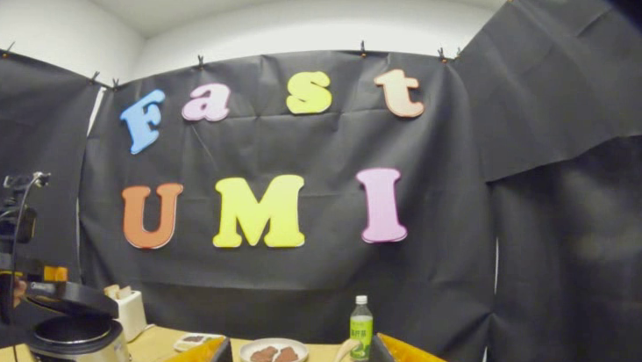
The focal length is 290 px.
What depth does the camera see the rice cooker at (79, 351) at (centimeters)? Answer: 28.7 centimeters
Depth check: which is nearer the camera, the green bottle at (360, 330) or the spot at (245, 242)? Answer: The green bottle at (360, 330)
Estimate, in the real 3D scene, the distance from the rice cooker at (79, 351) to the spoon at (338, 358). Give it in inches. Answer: 21.2 inches
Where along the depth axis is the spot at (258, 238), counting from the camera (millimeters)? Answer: 1017 millimeters
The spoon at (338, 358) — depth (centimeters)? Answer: 43.9 centimeters
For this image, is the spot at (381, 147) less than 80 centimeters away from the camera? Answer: No
